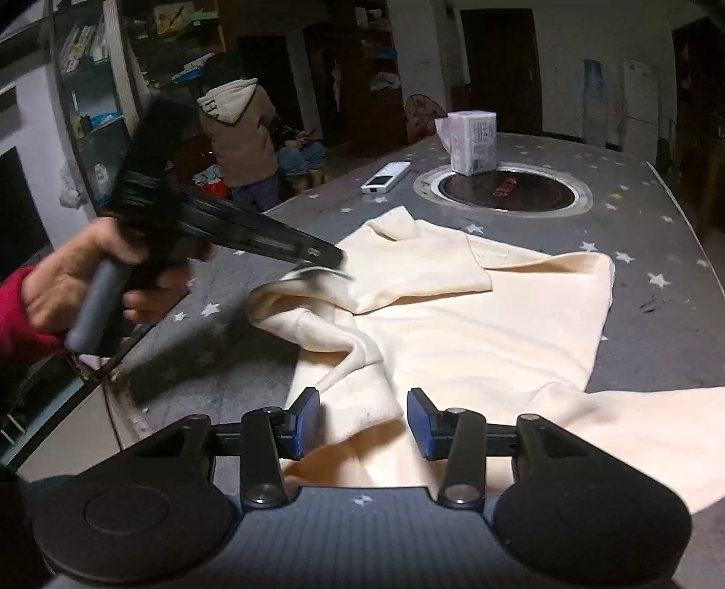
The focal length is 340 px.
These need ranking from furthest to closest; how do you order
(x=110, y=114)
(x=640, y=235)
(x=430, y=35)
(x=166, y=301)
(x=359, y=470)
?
(x=430, y=35), (x=110, y=114), (x=640, y=235), (x=166, y=301), (x=359, y=470)

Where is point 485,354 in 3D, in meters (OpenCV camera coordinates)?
(0.084, 0.028, 0.217)

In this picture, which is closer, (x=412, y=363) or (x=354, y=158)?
(x=412, y=363)

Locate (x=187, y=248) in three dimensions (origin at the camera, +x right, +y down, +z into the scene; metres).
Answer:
(-0.115, -0.042, 0.197)

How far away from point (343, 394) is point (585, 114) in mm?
4887

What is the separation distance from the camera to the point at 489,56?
338.1cm

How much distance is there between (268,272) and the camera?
0.374 meters

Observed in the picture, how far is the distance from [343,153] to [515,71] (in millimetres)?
2710

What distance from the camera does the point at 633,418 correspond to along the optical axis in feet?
0.470

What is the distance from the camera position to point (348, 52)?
9.904 feet

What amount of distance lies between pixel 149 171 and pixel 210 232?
51mm

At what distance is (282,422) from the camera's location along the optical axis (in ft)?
0.313

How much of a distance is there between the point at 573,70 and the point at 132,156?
198.16 inches

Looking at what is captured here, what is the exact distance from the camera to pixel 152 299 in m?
0.196

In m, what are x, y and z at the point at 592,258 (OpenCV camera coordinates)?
(0.220, -0.052, 0.264)

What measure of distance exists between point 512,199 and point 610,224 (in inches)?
6.27

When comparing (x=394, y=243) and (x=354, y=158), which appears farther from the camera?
(x=354, y=158)

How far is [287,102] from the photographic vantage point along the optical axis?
4033 millimetres

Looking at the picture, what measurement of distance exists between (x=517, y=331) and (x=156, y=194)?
25.3 centimetres

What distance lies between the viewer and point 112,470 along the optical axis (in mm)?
51

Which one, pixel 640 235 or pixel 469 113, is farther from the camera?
pixel 469 113

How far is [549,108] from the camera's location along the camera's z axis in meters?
3.403

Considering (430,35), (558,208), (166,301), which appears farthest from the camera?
(430,35)
